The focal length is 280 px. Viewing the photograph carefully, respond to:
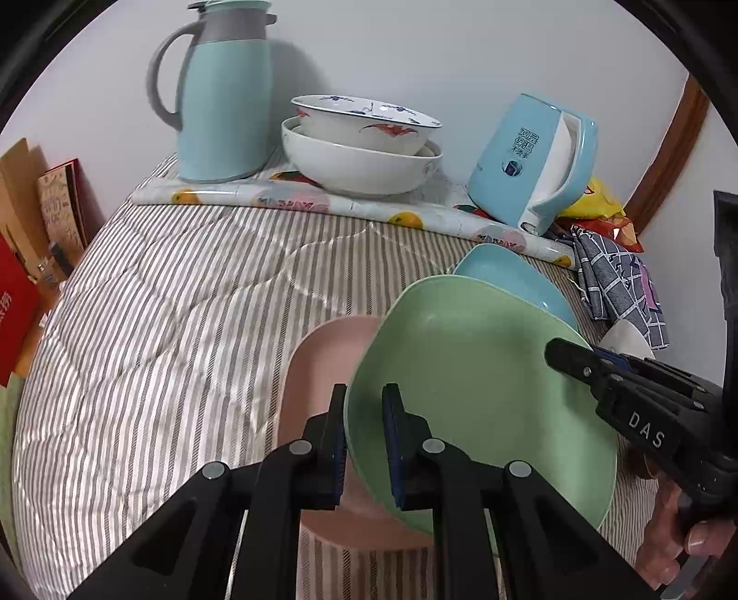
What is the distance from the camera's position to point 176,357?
169 millimetres

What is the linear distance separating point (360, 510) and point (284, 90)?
48.7cm

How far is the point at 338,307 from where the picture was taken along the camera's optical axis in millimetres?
222

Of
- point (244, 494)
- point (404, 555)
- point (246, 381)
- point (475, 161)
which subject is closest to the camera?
point (244, 494)

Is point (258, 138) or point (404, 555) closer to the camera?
point (404, 555)

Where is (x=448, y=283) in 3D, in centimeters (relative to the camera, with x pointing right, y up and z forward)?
(4.5, 2.0, 14.8)

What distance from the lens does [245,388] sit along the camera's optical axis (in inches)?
6.70

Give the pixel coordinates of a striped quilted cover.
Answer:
[175, 323]

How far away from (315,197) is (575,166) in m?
0.295

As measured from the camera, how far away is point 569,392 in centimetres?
12.9

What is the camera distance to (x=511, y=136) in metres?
0.280

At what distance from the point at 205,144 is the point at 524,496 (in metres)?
0.382

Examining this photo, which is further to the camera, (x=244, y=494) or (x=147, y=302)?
(x=147, y=302)

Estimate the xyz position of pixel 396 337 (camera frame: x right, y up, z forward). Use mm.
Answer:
(15, -8, 136)

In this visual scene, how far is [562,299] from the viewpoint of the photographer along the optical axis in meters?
0.254

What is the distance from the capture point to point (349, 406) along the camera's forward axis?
103mm

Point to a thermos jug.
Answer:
(222, 93)

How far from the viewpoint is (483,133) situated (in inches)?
14.40

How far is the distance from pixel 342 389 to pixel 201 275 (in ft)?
0.583
